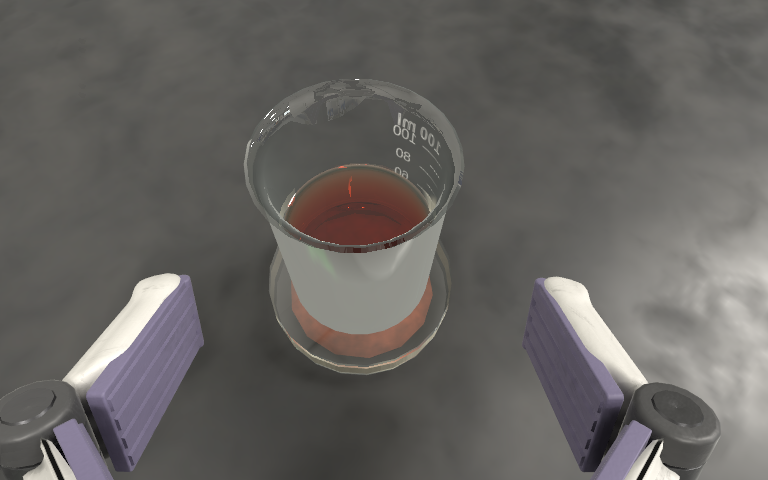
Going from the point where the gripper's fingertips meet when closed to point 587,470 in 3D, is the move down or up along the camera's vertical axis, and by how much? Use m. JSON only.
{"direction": "down", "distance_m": 0.031}

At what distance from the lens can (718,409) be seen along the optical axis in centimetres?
17.4

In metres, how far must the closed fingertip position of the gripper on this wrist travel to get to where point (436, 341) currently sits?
0.060

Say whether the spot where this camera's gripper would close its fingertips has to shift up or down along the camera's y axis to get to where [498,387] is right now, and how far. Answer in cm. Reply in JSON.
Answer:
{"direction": "down", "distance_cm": 3.6}

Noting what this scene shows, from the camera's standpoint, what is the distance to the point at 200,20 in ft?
0.903

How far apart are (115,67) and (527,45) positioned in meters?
0.236

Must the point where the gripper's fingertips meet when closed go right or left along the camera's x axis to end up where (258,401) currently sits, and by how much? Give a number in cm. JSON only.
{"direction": "left", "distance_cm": 4.1}

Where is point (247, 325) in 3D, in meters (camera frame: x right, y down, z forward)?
(-0.055, 0.035, 0.185)

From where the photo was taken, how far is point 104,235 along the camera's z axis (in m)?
0.204

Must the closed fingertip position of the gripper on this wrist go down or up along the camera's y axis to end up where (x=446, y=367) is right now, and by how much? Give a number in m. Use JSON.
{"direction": "down", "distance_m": 0.030}

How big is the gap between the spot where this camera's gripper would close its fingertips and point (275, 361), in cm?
6.3

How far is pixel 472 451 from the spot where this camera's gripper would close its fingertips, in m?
0.074

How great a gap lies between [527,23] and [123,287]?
265mm

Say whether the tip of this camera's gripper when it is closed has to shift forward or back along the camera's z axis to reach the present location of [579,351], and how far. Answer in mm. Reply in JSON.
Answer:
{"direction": "back", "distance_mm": 32}

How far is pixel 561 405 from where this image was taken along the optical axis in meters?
0.112

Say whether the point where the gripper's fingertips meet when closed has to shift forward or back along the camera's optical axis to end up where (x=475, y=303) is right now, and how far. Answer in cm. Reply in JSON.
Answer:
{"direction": "forward", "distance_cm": 5.7}

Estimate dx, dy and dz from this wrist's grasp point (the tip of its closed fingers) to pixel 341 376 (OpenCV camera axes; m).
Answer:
(-0.010, 0.032, 0.042)

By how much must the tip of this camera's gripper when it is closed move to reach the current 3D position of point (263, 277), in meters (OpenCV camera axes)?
(-0.046, -0.004, 0.061)

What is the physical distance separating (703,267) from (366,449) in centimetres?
16.5

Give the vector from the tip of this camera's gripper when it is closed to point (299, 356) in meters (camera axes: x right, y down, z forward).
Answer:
(-0.027, 0.025, 0.045)
